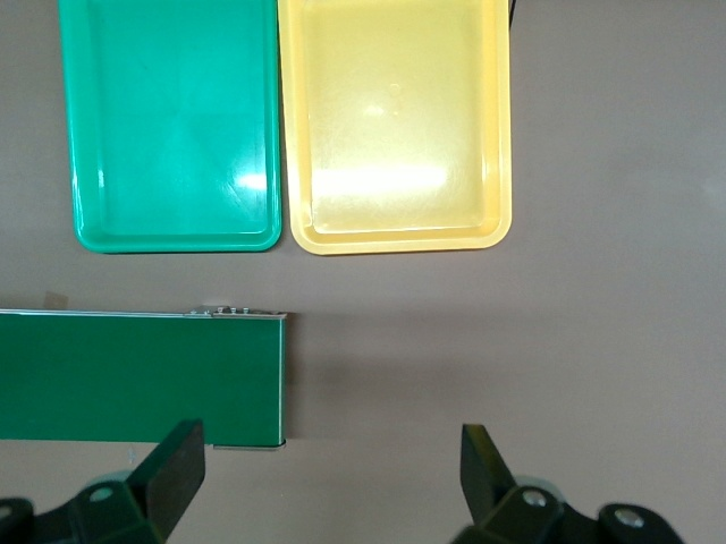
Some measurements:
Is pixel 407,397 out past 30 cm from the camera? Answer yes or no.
yes

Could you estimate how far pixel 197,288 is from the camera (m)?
0.559 m, roughly.

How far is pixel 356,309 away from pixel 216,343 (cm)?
roughly 17.3 cm

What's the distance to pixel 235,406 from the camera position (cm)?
About 50.2 cm.

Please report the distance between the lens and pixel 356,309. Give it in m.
The camera is 0.559 m from pixel 356,309.

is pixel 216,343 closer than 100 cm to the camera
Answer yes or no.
yes

